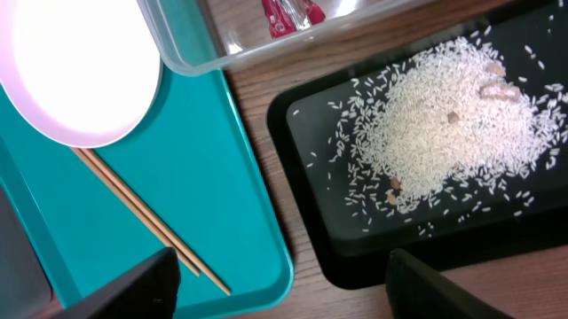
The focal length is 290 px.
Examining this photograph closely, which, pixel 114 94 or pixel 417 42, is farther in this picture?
pixel 114 94

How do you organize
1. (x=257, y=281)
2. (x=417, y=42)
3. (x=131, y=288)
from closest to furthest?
(x=131, y=288), (x=417, y=42), (x=257, y=281)

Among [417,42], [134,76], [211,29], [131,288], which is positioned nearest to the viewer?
[131,288]

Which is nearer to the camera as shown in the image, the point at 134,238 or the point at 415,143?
the point at 415,143

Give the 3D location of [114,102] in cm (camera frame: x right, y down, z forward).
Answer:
(-17.3, -5.8, 29.7)

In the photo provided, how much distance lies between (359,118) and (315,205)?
95 mm

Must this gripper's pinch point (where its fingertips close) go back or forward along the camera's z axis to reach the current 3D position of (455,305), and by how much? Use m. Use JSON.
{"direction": "back", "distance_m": 0.035}

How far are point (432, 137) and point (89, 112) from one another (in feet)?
1.128

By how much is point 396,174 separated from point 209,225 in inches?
7.83

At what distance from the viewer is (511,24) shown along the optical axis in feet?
0.746

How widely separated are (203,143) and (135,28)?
0.420ft

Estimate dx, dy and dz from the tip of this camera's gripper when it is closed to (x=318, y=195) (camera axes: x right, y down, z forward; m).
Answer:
(0.037, 0.002, 0.191)

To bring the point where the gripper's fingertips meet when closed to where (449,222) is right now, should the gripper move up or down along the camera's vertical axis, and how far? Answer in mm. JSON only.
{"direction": "down", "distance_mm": 26}

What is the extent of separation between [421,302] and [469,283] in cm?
26.5

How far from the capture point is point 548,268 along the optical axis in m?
0.261

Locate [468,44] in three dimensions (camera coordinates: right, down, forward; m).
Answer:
(0.154, -0.094, 0.235)

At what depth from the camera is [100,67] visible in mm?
292

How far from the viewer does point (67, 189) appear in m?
0.336

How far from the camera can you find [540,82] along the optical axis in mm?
232

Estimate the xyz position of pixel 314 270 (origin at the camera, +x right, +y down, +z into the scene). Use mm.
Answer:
(35, 119, 304)

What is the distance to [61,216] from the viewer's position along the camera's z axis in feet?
1.136

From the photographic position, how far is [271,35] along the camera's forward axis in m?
0.262

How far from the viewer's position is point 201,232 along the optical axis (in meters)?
0.317

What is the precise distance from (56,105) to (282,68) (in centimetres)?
24.7

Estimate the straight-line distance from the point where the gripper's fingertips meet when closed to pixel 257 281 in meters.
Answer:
0.246

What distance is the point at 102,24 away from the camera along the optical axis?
28.2 cm

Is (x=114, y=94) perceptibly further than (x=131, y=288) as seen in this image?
Yes
